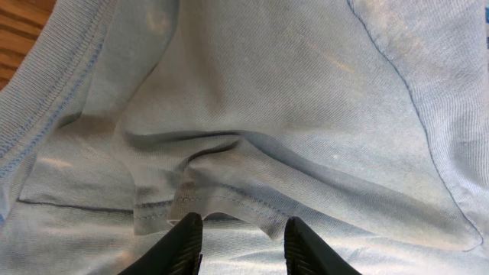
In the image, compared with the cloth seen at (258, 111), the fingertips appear lower.
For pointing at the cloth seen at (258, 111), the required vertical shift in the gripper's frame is up.
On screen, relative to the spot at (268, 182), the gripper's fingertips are lower.
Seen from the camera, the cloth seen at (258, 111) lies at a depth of 0.106 m.
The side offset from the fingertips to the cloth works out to 0.007 m to the right.
